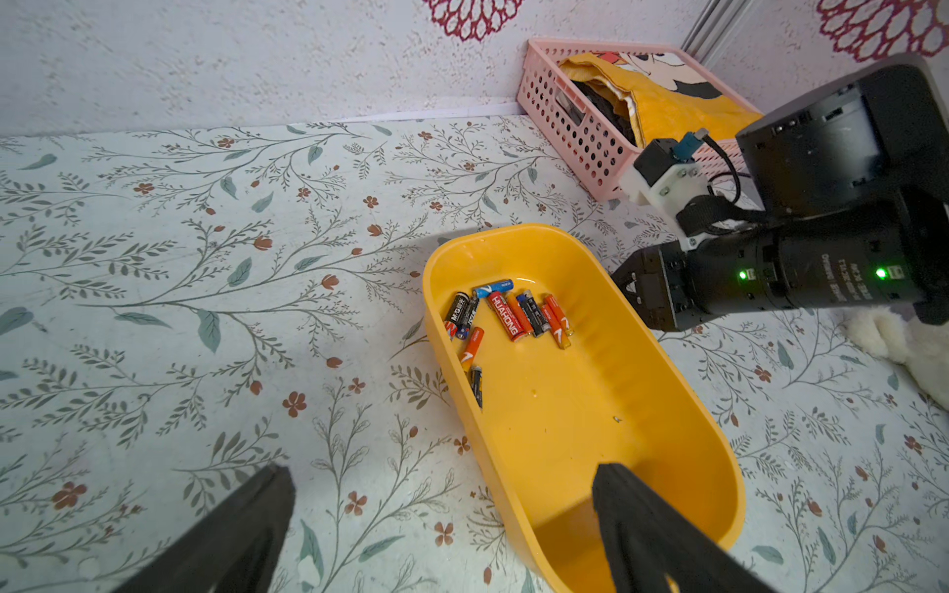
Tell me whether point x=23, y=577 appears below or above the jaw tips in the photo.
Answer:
below
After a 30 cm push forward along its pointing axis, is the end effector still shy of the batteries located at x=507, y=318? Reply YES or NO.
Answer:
NO
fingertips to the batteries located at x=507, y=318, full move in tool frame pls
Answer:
50 mm to the right, 68 mm down and 197 mm forward
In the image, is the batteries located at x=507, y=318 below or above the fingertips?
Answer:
above
